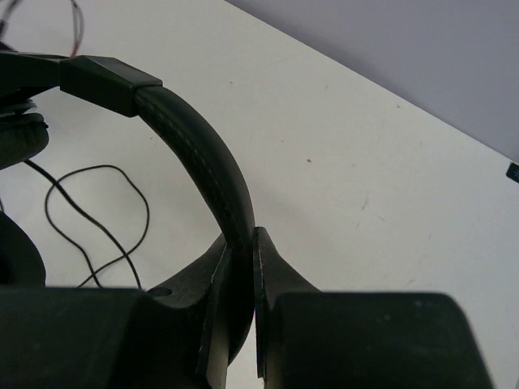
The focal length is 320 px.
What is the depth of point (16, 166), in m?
0.49
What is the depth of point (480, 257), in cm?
45.9
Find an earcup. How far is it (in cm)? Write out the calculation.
Location: (24, 135)
Edges: (24, 114), (24, 160)
Size in pixels = 160 - 114 = 46 px
True size ≈ 1.7 cm
Depth = focal length * true size / size in pixels = 320 * 1.7 / 46 = 11.8 cm
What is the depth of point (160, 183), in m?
0.49
